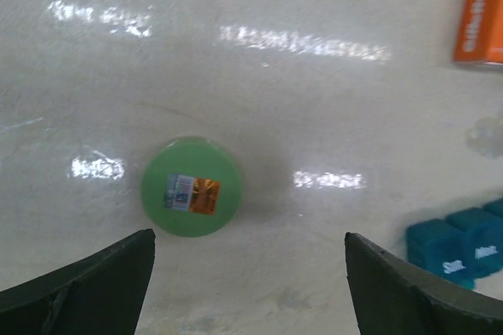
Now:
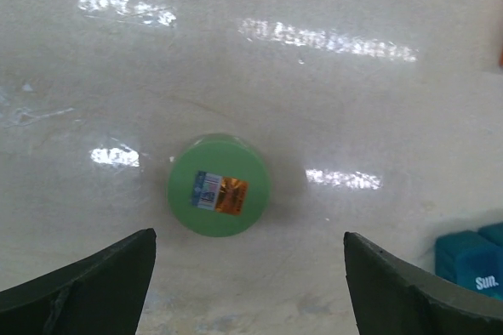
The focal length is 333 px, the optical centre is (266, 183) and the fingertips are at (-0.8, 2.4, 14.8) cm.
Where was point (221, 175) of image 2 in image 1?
[193, 177]
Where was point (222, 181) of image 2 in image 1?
[195, 182]
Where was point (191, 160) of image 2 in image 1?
[163, 163]
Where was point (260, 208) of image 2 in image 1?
[233, 207]
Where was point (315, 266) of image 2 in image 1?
[292, 261]
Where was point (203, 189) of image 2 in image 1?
[177, 190]
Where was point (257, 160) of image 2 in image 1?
[228, 160]
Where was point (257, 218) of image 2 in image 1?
[231, 217]
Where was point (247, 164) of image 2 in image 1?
[218, 165]
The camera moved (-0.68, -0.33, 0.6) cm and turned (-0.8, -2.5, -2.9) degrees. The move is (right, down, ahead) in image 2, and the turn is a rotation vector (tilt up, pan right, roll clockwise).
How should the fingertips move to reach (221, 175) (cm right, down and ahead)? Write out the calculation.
Match in image 1: (193, 177)
Lens distortion: small
With the camera's turn undone = (193, 177) rotated by (0.8, 2.5, 2.9) degrees = (209, 169)
Shift in x = 209 - 221 = -12 px
Pixels from centre = 209 - 266 = -57 px
Depth = (focal length * move right - pixels from centre * move ahead) / shift = (333 * (-0.68) - (-57) * 0.6) / (-12) = (-226.44 - (-34.2)) / (-12) = -192.24 / (-12) = 16.0 cm
Right of the camera = (x - centre x) * depth / focal length = (221 - 266) * 16.0 / 333 = -2.2 cm
Down from the camera = (y - centre y) * depth / focal length = (175 - 183) * 16.0 / 333 = -0.4 cm
Offset = (right, down, depth) - fingertips = (-2.2, -0.4, 16.0) - (-0.8, 2.4, 14.8) = (-1.4, -2.8, 1.2) cm
Between the fingers? no
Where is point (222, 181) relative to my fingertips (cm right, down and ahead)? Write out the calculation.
Match in image 1: (195, 182)
Lens distortion: small
With the camera's turn undone = (195, 182) rotated by (0.8, 2.5, 2.9) degrees = (210, 174)
Shift in x = 210 - 222 = -12 px
Pixels from centre = 210 - 266 = -56 px
Depth = (focal length * move right - pixels from centre * move ahead) / shift = (333 * (-0.68) - (-56) * 0.6) / (-12) = (-226.44 - (-33.6)) / (-12) = -192.84 / (-12) = 16.1 cm
Right of the camera = (x - centre x) * depth / focal length = (222 - 266) * 16.1 / 333 = -2.1 cm
Down from the camera = (y - centre y) * depth / focal length = (181 - 183) * 16.1 / 333 = -0.1 cm
Offset = (right, down, depth) - fingertips = (-2.1, -0.1, 16.1) - (-0.8, 2.4, 14.8) = (-1.3, -2.5, 1.3) cm
Between the fingers? no
